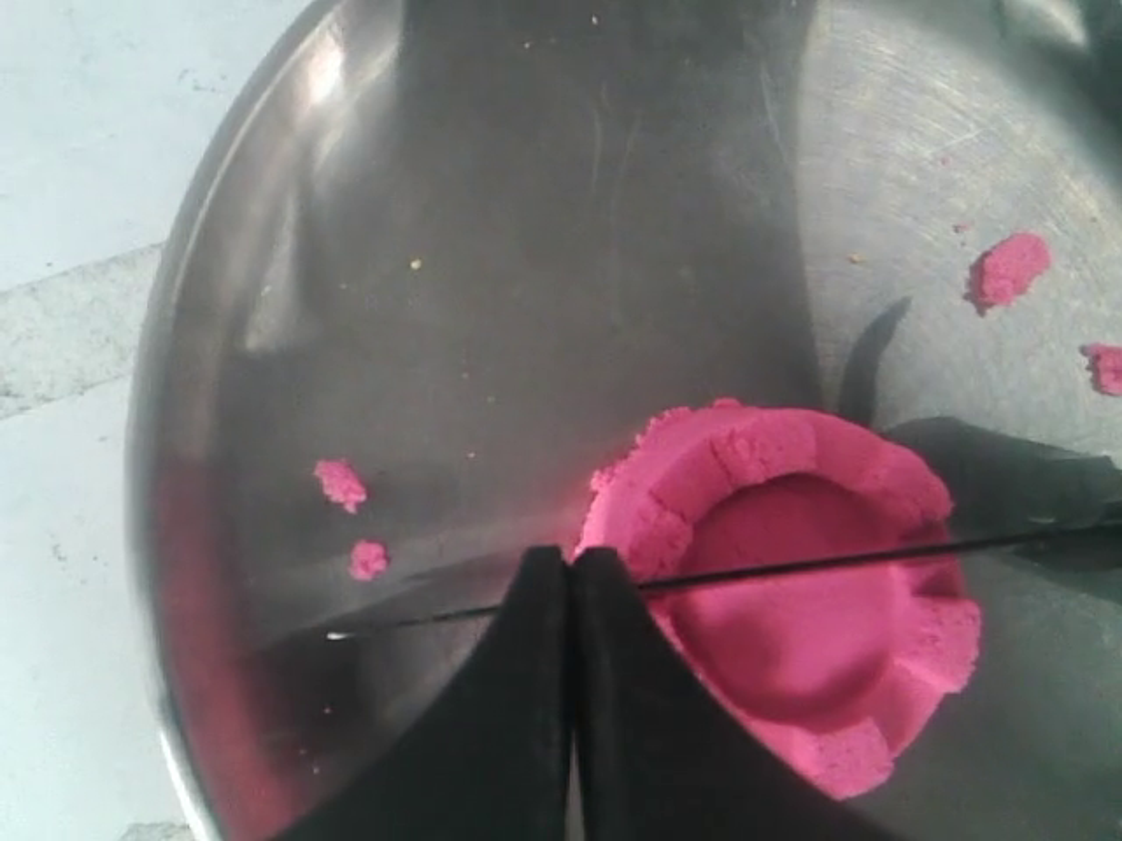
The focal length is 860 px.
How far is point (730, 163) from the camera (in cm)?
18.6
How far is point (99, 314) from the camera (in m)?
0.152
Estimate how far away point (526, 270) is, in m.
0.170
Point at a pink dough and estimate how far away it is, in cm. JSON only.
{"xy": [340, 482], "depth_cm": 15.6}
